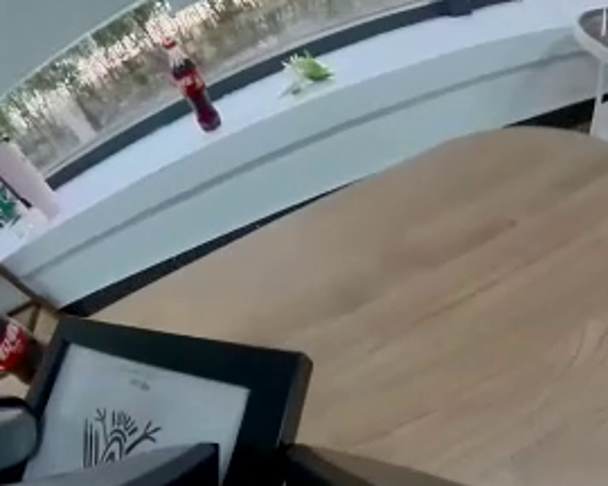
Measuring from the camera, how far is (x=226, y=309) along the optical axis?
0.352 meters

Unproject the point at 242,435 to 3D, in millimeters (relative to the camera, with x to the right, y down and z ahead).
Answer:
(-21, 68, 107)

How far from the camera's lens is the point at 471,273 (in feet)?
0.991

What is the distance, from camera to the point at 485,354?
24.9 centimetres

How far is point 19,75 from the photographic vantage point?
724mm

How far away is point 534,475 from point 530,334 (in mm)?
109

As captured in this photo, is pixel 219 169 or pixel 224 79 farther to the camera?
pixel 224 79

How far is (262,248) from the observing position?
1.318ft

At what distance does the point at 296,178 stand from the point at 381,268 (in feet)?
2.257

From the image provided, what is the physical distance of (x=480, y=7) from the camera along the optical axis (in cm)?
101.9

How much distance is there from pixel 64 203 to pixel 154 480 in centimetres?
113.8

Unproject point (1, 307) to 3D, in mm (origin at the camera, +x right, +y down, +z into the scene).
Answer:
(-1120, 210, 956)

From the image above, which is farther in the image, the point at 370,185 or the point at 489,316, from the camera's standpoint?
the point at 370,185

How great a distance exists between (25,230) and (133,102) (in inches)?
22.22

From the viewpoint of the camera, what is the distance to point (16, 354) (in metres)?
0.297

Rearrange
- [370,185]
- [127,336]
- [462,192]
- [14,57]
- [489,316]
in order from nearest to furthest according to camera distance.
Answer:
[127,336] < [489,316] < [462,192] < [370,185] < [14,57]

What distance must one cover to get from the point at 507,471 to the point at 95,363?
10.49 inches

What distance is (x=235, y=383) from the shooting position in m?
0.113

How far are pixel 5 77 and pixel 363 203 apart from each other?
104.1 centimetres

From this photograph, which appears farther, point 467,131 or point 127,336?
point 467,131

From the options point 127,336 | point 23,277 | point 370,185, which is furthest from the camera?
point 23,277

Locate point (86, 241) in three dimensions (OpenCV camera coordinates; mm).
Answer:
(-656, -18, 911)

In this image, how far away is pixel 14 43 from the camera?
67.1 centimetres
